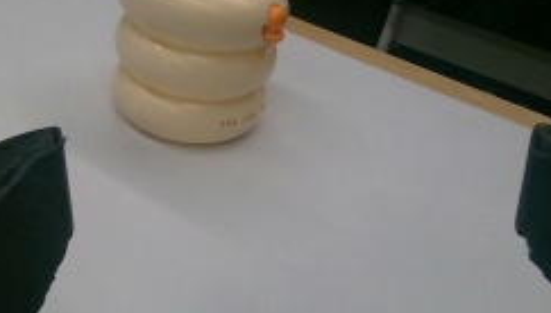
[INFO] depth at the point at (436,209) (cm): 32.0
[INFO] the point at (12,87) depth estimate (cm): 31.6
[INFO] farthest of the point at (509,230) and the point at (497,14): point at (497,14)
[INFO] the point at (438,121) distance to camera (cm): 42.1
